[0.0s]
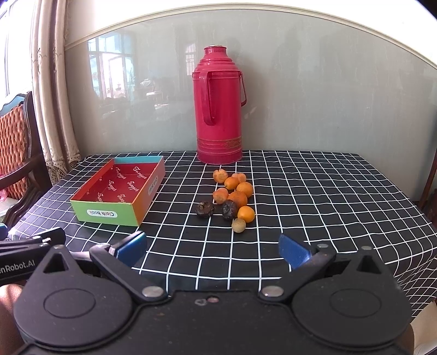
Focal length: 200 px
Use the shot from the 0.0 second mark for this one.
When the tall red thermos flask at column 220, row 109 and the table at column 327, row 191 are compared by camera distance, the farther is the tall red thermos flask.
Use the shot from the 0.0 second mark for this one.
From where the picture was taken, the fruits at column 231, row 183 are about 473 mm away.
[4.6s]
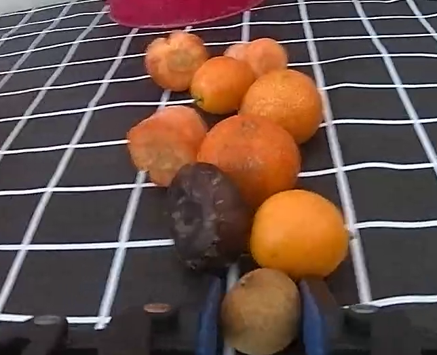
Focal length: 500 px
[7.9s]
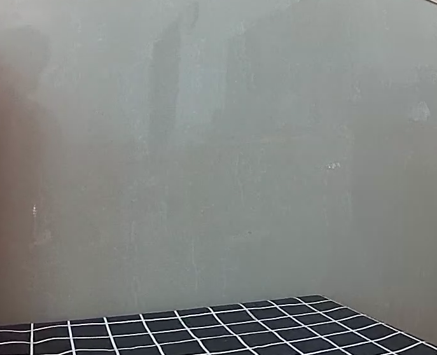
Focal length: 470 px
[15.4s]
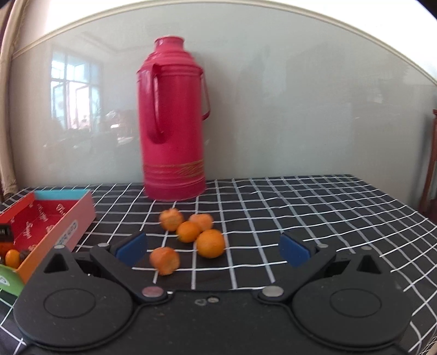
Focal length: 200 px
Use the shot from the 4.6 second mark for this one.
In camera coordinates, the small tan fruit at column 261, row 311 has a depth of 130 mm.
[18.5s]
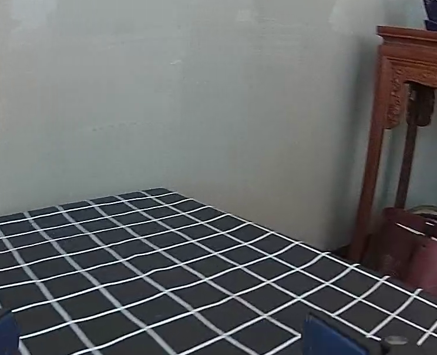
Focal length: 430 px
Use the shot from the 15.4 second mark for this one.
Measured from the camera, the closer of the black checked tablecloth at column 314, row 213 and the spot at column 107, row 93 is the black checked tablecloth at column 314, row 213.
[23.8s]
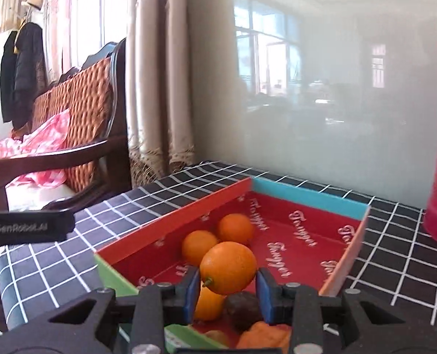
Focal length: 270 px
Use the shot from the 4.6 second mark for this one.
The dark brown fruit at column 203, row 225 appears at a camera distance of 166 mm.
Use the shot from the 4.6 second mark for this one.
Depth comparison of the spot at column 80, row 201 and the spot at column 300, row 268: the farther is the spot at column 80, row 201.
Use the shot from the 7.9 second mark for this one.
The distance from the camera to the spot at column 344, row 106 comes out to 710 mm.
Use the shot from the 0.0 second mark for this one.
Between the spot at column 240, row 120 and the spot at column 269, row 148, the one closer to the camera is the spot at column 240, row 120.
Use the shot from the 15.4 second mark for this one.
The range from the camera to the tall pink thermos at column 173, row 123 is 371 mm.
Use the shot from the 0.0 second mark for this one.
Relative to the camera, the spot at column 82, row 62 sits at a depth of 608 mm.
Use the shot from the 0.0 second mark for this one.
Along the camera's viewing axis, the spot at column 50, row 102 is 565 mm out.
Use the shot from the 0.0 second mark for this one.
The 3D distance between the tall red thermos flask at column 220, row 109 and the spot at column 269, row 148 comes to 273 mm.
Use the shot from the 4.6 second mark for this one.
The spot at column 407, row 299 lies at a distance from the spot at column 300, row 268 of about 39 mm.
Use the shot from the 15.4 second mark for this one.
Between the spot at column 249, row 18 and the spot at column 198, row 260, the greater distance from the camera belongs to the spot at column 249, row 18.
